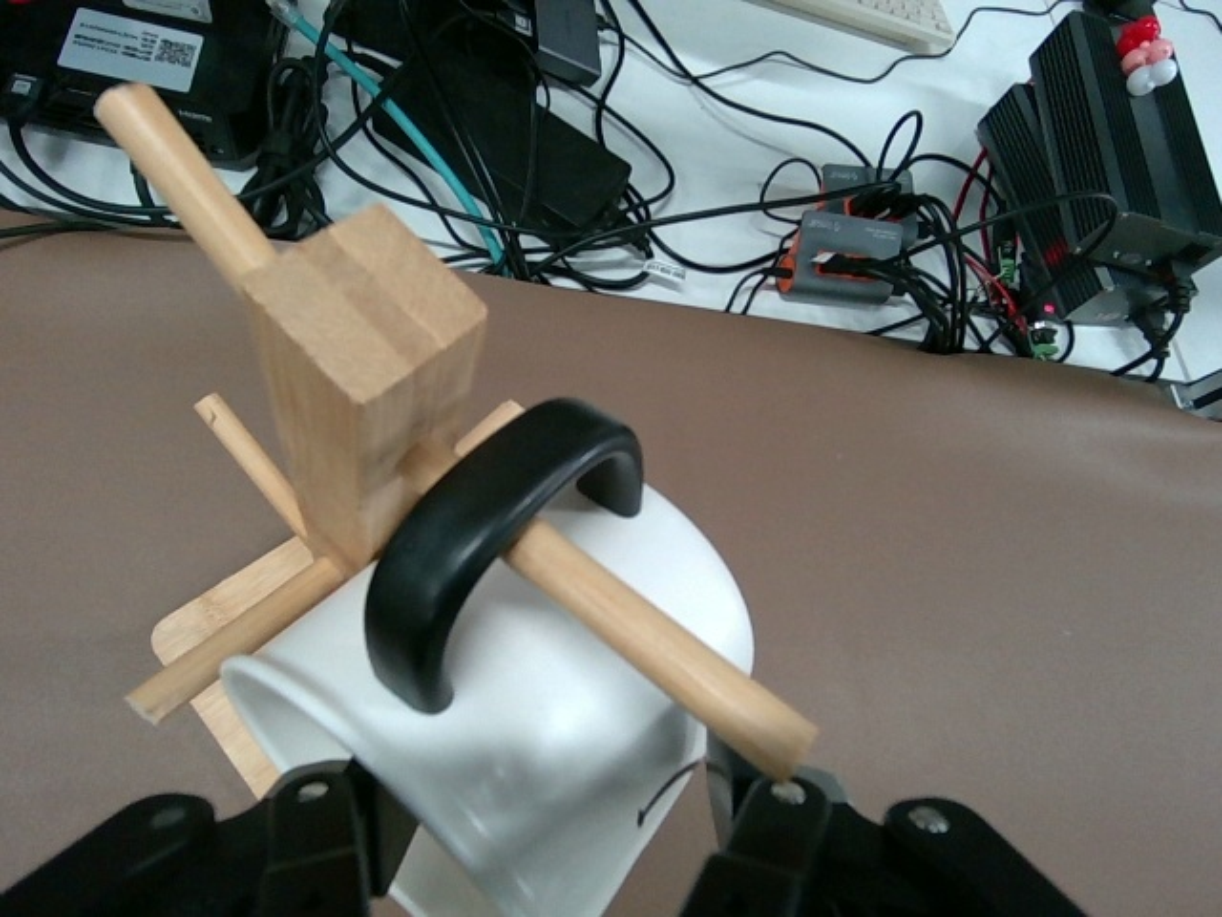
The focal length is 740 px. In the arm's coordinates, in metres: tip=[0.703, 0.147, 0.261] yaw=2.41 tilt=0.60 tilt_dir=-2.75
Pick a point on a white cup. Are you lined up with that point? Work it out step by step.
White cup: pixel (554, 763)
Where the gripper would land if it went straight down: (570, 746)
Gap right in the image ≈ -0.011 m
Gap up in the image ≈ -0.006 m
Image right, in the arm's axes = (cos(yaw), sin(yaw)) = (cos(2.41), sin(2.41)) = (-0.744, 0.668)
Image up, in the arm's axes = (-sin(yaw), cos(yaw)) = (-0.668, -0.744)
Move = gap right × image right + gap up × image up = -0.011 × (-0.744, 0.668) + (-0.006) × (-0.668, -0.744) = (0.012, -0.003) m
Goal = tip + move = (0.703, 0.147) + (0.012, -0.003) = (0.715, 0.144) m
Distance to move = √(0.012² + (-0.003)²) = 0.012 m
Lined up (within 0.02 m)? 0.012 < 0.02, so yes
